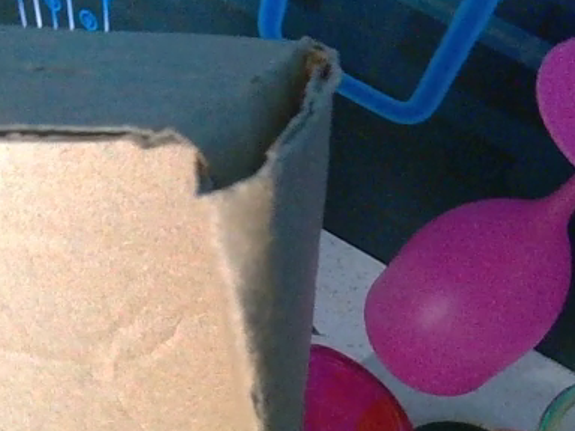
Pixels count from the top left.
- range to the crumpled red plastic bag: Not in frame
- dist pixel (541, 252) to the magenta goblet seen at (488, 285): 2.5 centimetres
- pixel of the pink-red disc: (361, 419)
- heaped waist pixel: No heaped waist visible
